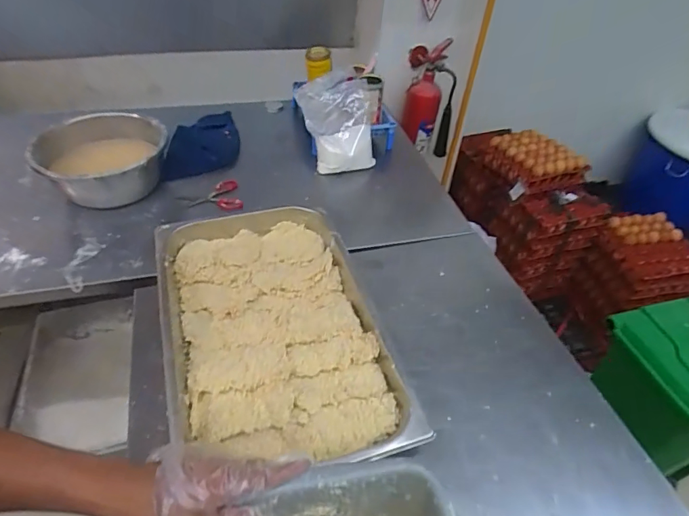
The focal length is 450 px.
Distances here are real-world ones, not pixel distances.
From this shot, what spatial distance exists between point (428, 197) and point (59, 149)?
0.904 metres

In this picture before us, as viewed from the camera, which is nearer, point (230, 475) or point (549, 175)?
point (230, 475)

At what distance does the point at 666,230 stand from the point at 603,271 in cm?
27.5

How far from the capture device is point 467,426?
2.162 feet

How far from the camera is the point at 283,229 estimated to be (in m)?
0.921

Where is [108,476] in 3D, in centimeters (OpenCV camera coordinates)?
(-21.0, 19.5, 40.5)

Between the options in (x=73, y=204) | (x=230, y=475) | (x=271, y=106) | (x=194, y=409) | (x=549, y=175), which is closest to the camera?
(x=230, y=475)

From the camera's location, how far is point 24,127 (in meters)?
1.228

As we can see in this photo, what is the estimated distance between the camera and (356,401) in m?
0.631

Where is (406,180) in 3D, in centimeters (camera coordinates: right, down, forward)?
(15.9, -19.8, 115.1)

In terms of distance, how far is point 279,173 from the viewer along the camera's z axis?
1.249 meters

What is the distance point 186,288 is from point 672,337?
1249 millimetres

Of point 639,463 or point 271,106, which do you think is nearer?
point 639,463

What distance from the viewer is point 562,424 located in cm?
67.1

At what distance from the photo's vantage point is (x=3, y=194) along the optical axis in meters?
1.034

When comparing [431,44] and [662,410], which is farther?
[431,44]

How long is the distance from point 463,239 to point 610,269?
1.043m

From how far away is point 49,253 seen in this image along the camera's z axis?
0.901 m

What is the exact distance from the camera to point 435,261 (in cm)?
93.6

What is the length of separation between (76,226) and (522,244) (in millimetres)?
1409

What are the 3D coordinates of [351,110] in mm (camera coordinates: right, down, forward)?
(18, -359, 1099)

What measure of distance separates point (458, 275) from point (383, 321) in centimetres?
19.5

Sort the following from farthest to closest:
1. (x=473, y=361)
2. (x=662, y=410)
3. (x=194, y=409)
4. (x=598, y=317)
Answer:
(x=598, y=317)
(x=662, y=410)
(x=473, y=361)
(x=194, y=409)
